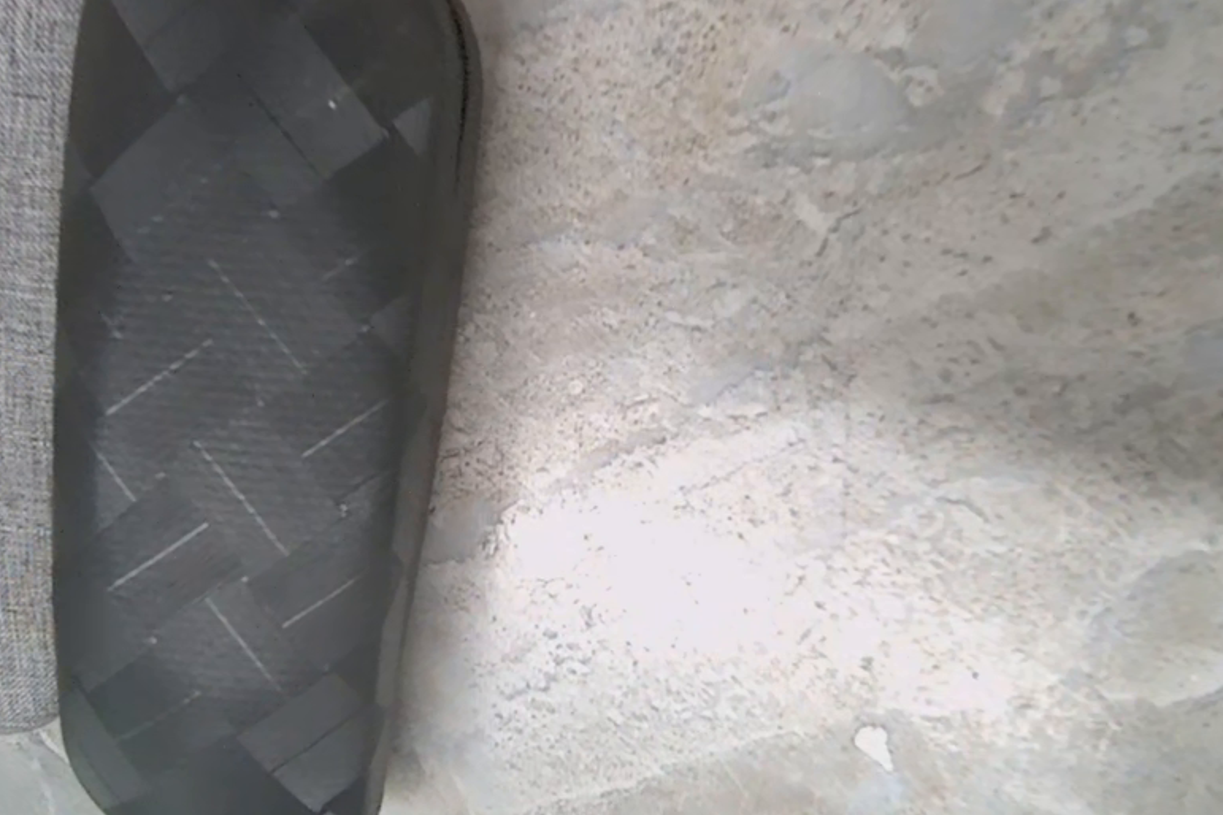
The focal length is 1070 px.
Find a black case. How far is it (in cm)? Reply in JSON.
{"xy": [273, 108], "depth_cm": 15.3}
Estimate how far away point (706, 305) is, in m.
0.17
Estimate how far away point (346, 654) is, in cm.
17.5
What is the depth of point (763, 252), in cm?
16.4
